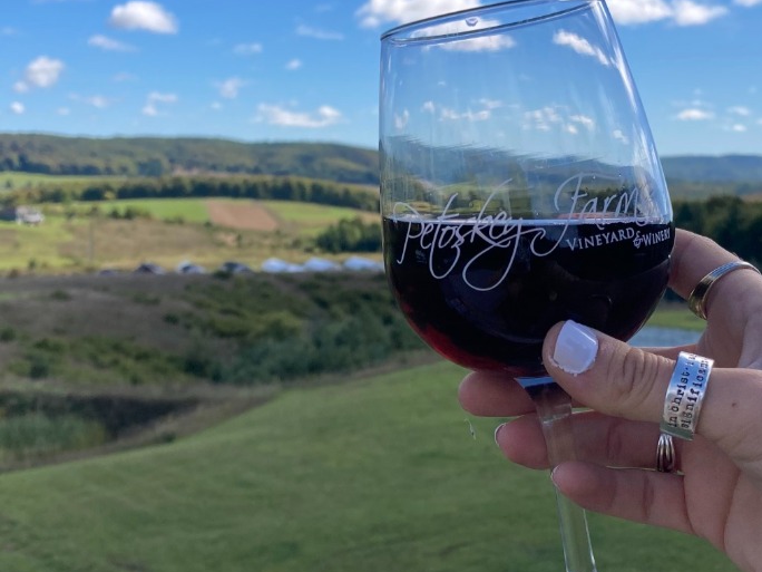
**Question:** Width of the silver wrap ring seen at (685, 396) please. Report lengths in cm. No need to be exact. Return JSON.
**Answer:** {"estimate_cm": 1}

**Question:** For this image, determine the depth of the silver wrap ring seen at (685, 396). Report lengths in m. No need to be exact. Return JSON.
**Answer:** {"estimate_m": 0.34}

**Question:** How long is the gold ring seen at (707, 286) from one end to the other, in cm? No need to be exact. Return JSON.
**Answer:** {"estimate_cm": 2}

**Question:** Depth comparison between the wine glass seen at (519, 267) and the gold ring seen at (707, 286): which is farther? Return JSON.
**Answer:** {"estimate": "gold ring"}

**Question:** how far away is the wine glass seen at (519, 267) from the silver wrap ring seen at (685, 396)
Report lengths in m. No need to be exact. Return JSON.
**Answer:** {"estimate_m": 0.05}

